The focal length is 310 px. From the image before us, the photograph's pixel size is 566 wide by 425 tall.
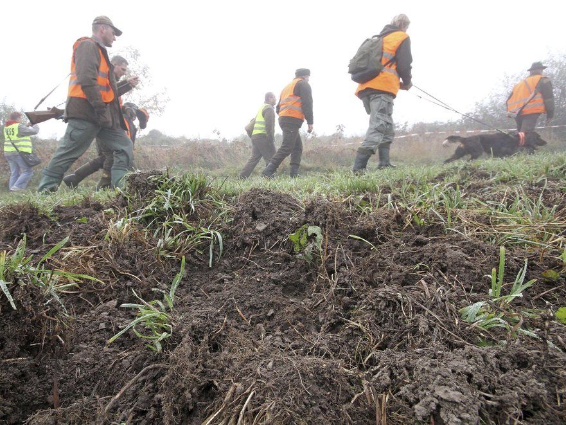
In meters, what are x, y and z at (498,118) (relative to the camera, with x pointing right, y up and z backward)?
(9.07, 3.96, -13.49)

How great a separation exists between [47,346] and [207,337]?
0.64 meters

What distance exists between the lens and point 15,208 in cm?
243

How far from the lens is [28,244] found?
83.9 inches

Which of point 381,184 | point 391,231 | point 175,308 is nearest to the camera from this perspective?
point 175,308

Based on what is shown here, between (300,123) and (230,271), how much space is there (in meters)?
5.22

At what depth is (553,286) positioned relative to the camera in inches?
57.9

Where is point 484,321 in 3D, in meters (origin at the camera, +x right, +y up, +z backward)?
(0.75, -0.41, -1.19)

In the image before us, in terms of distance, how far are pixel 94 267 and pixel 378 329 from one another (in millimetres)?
1544

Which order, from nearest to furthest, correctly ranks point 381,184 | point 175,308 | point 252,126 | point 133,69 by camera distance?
point 175,308 → point 381,184 → point 252,126 → point 133,69

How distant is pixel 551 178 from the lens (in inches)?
120

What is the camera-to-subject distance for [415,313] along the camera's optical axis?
1.28 metres

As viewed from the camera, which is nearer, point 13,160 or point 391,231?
point 391,231

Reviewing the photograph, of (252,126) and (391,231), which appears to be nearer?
(391,231)

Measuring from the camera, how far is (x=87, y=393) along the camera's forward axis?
44.6 inches

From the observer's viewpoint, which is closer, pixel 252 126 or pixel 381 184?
pixel 381 184

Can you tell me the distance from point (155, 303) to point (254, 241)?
2.35 feet

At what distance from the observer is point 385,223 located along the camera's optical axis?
77.1 inches

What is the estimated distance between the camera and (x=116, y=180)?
4572mm

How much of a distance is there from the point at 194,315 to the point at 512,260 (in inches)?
60.7

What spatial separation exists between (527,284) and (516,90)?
9.45m

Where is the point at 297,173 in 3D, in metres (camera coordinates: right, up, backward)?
(0.32, 0.88, -7.00)

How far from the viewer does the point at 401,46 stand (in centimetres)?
478
